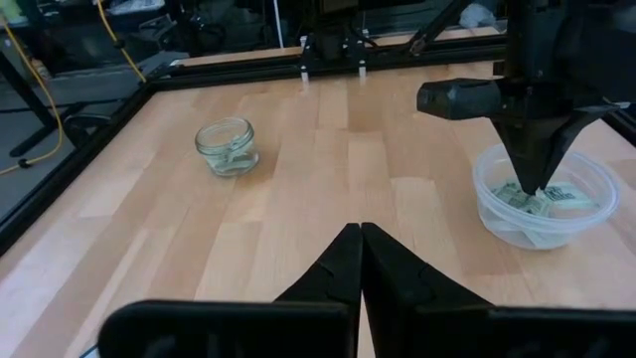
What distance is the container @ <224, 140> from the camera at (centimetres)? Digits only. 39.3
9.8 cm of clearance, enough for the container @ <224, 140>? yes
